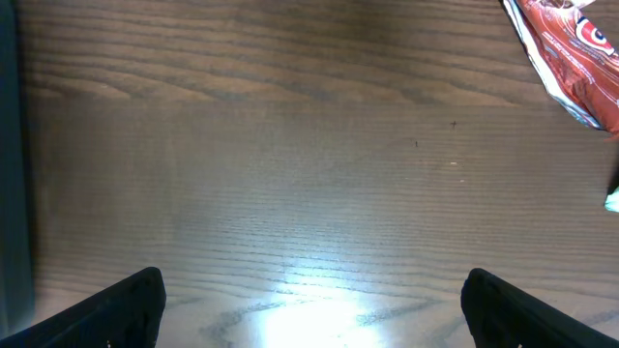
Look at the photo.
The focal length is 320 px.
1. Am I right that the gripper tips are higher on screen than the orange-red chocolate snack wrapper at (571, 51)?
No.
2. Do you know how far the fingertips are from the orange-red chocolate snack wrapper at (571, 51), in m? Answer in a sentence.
The Euclidean distance from the gripper fingertips to the orange-red chocolate snack wrapper at (571, 51) is 0.320 metres.
